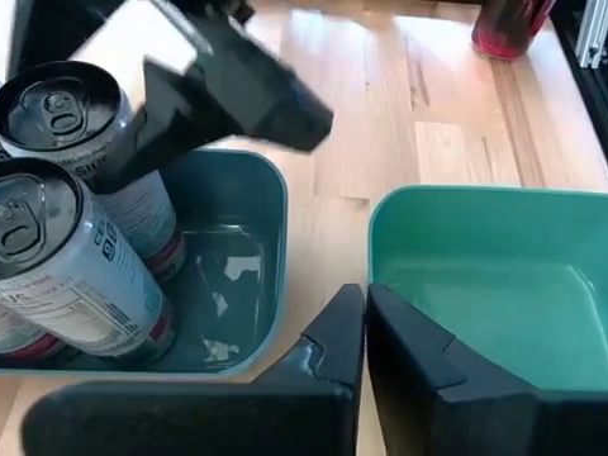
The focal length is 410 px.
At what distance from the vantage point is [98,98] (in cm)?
18.8

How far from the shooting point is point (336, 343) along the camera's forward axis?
0.070 m

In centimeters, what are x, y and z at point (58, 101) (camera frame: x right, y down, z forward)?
(-11.0, -5.7, 18.5)

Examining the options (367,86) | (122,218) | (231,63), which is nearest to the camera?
(231,63)

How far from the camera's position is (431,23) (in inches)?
19.11

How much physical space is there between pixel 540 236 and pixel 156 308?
277mm

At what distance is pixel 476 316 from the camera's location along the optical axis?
0.302 m

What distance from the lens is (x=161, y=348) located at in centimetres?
26.6

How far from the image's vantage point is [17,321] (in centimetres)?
21.8

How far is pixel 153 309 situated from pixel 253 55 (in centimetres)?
16.5

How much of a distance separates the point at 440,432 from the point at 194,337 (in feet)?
0.850

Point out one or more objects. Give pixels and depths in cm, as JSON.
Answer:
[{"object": "empty light teal tray", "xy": [499, 274], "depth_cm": 32.2}, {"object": "dark teal tray", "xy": [242, 259], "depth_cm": 32.0}]

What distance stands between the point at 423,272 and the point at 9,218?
266 mm

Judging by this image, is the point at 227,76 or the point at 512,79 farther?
the point at 512,79

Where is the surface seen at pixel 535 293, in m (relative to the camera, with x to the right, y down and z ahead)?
(0.180, 0.051, 0.314)

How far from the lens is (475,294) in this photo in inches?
12.29

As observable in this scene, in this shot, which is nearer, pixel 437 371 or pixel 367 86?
pixel 437 371

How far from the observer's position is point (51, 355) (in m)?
0.255
